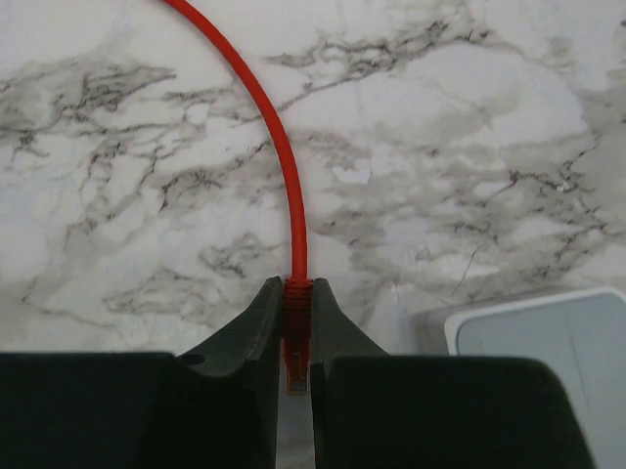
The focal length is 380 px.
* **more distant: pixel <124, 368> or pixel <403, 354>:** pixel <403, 354>
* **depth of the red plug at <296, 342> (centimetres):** 14
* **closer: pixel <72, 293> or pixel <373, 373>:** pixel <373, 373>
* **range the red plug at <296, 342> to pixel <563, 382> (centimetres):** 9
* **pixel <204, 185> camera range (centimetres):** 16
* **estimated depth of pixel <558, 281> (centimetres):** 16
